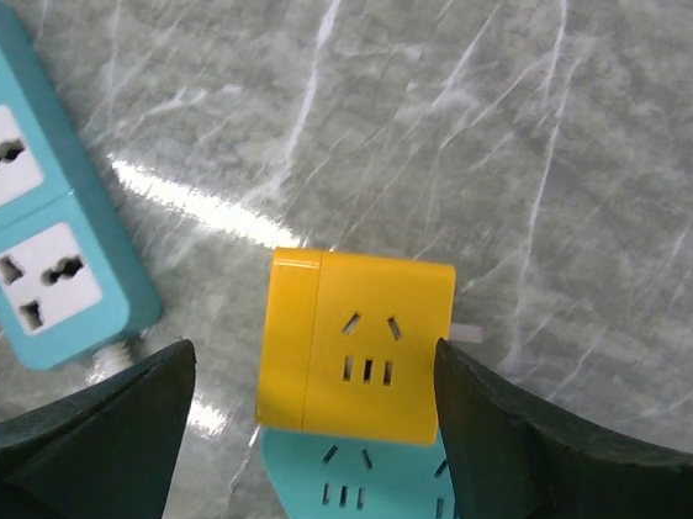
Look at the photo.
required lateral move for the yellow adapter cube: right
fingertips → the teal power strip near (21, 196) (inches): 5.0
the yellow adapter cube forward offset from the fingertips along the tool axis (inches): 0.4
